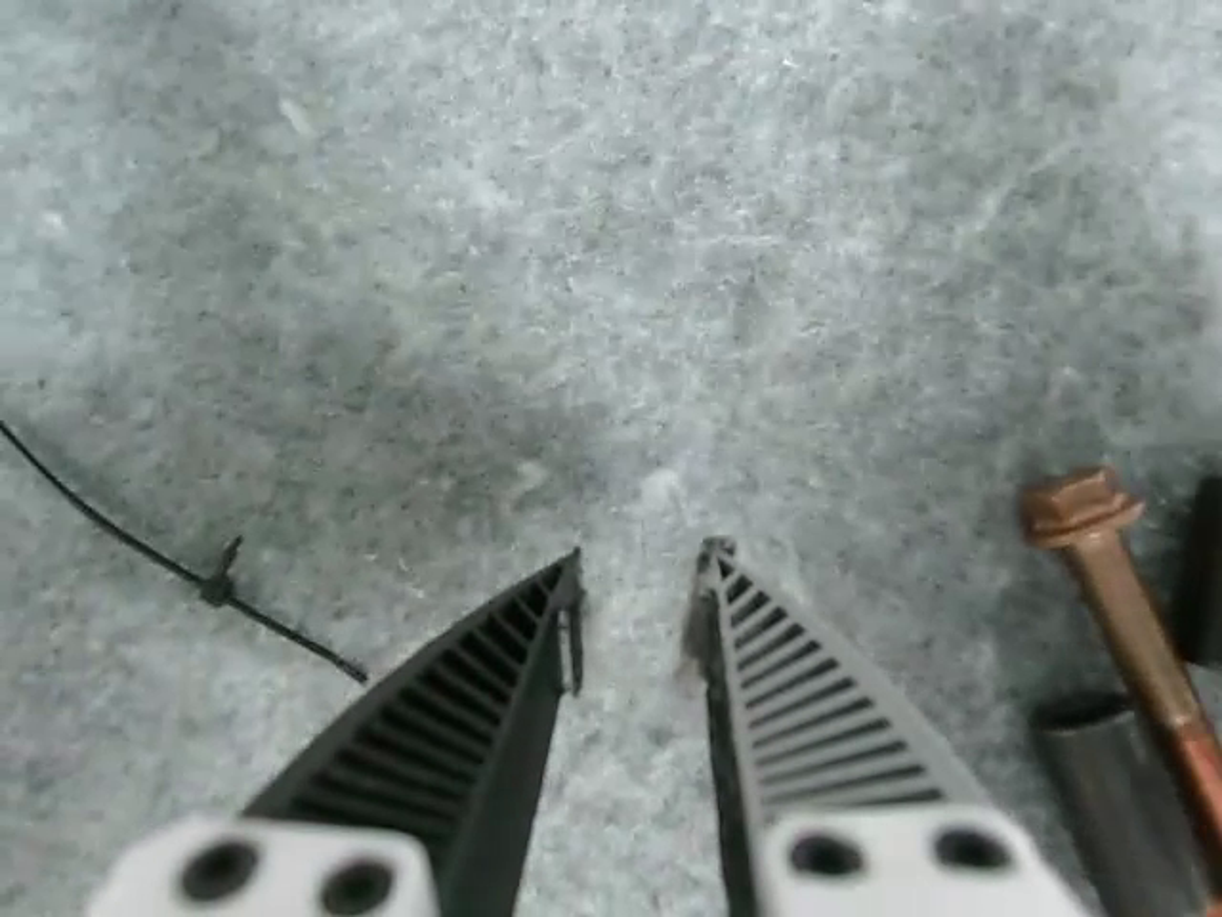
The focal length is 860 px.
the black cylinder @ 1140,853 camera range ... 14.1 centimeters
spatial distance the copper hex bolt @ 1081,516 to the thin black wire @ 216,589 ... 15.7 centimeters
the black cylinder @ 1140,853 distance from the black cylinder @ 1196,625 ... 4.0 centimeters
